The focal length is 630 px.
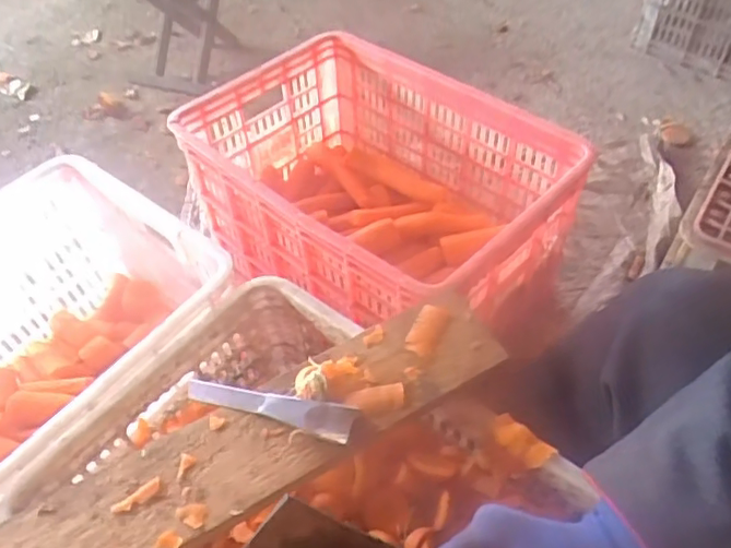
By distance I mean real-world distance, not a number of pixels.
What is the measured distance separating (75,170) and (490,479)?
666 millimetres

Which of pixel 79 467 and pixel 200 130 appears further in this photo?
pixel 200 130

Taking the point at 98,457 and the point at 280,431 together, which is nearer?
the point at 280,431

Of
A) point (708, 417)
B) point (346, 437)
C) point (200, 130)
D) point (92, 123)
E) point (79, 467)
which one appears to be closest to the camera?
point (708, 417)

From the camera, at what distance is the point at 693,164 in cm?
119.4

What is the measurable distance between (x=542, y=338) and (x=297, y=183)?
49.7 cm

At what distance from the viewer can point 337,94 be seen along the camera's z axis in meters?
1.121

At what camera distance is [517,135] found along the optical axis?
88.2cm

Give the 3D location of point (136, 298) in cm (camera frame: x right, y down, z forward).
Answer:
(-36.5, 3.9, 99.5)

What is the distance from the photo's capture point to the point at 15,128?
4.462ft

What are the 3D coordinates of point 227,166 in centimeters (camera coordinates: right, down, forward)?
(-18.2, -14.2, 82.5)

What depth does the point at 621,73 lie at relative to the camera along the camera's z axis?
138.4cm

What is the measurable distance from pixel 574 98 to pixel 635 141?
0.178m

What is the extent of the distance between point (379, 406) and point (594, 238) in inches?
27.12

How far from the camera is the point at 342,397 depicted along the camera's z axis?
1.867ft

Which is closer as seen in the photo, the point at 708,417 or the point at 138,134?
the point at 708,417

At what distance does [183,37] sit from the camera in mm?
1682

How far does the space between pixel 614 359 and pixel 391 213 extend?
0.569 m

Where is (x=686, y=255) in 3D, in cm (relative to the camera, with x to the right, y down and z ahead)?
(37.9, -2.1, 73.8)

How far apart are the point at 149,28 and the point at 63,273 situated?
0.996 m

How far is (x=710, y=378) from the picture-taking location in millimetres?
410

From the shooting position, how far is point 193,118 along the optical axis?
0.915 meters

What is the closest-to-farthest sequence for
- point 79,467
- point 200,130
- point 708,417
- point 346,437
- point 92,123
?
point 708,417 → point 346,437 → point 79,467 → point 200,130 → point 92,123
